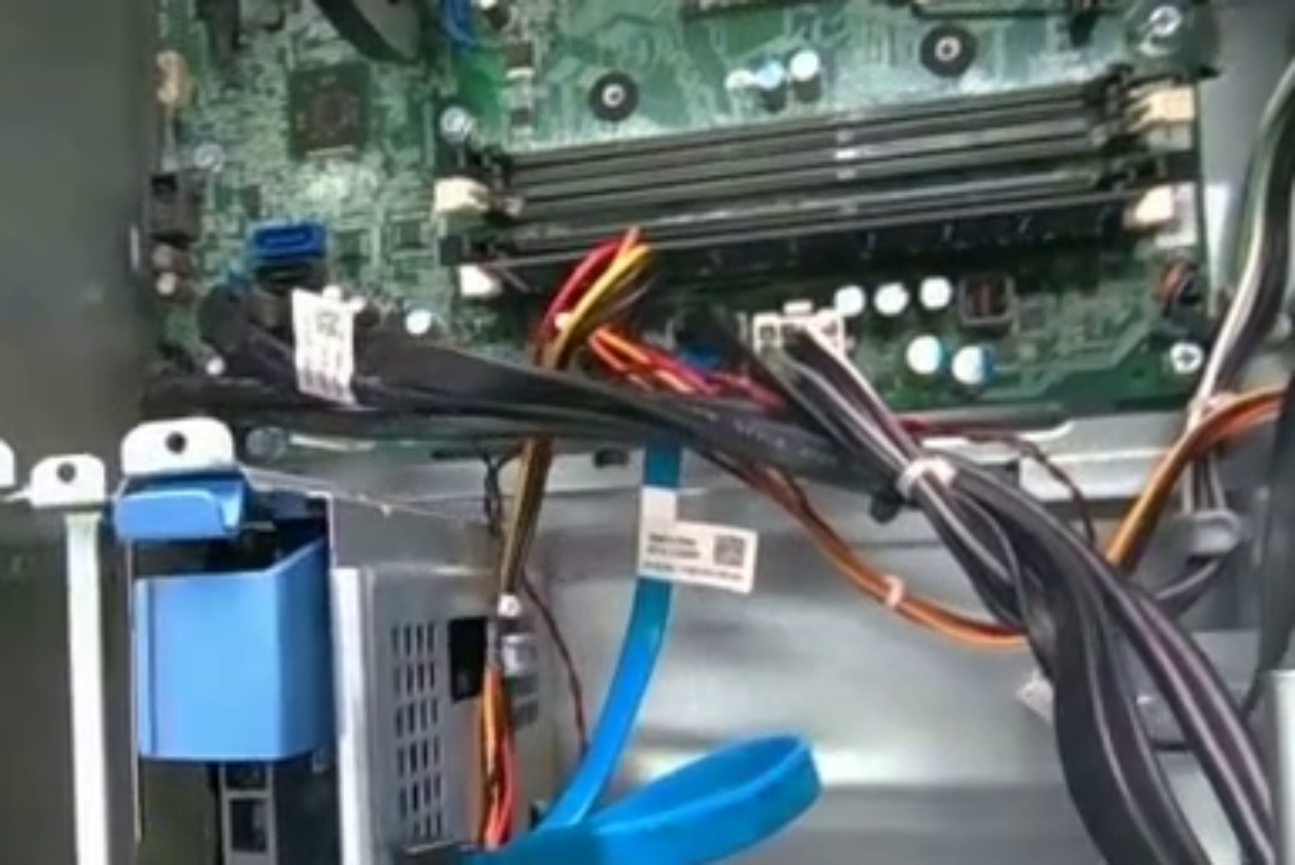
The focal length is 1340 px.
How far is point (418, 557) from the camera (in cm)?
23.0
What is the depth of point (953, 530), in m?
0.226
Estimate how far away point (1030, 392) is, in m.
0.287
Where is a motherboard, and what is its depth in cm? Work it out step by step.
Position in the image: (832, 11)
Endpoints: (158, 57), (1198, 71)
Size in pixels = √((1198 − 158)² + (71 − 57)²) = 1040 px
Actual size ≈ 24.2 cm
Distance = focal length × actual size ÷ size in pixels = 1340 × 24.2 ÷ 1040 = 31.2 cm
